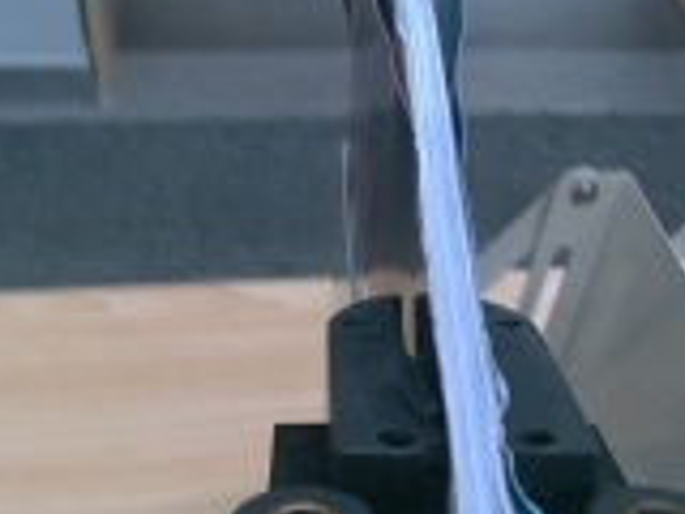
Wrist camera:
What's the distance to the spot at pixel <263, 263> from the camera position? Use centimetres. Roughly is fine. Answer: 139
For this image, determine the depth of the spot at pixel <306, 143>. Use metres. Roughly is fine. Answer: 1.60
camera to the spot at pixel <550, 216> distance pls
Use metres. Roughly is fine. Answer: 0.31
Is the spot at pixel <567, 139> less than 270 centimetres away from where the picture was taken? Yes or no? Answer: yes
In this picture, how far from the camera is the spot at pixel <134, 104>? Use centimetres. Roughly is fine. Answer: 164
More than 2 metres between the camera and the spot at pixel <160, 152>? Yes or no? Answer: no
